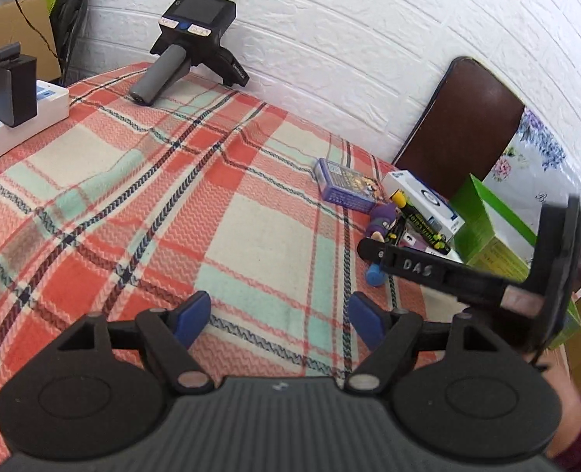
Which sits in front relative to the camera, the screen at x=198, y=8 or the point at x=59, y=208?
a. the screen at x=198, y=8
b. the point at x=59, y=208

b. the point at x=59, y=208

Range to the point at x=156, y=348?
a. 7.0 cm
b. 4.2 cm
c. 2.5 cm

a. 7.0 cm

What's the camera depth reading for the point at x=286, y=263?
a. 31.0 cm
b. 21.1 cm

b. 21.1 cm

In terms of distance to the camera, which is greater: the point at x=302, y=157 or the point at x=172, y=211?
a. the point at x=302, y=157
b. the point at x=172, y=211

a. the point at x=302, y=157

At what distance from the camera does the point at x=328, y=320 appear?
a. 19.2 cm
b. 4.1 cm
c. 8.8 cm

a. 19.2 cm

camera to the point at x=272, y=324 distance pls
a. 17.1 cm
b. 8.9 cm

a. 17.1 cm

